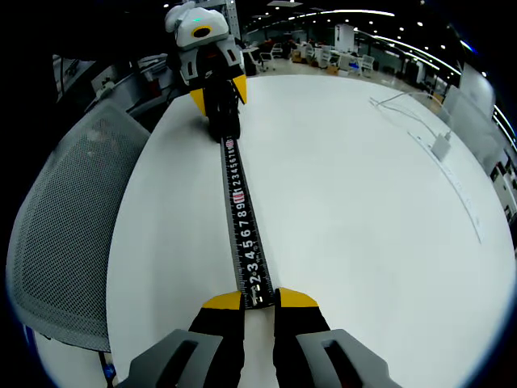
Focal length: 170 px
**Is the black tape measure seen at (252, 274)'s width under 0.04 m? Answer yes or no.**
Yes.

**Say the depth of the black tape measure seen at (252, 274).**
~119 mm.

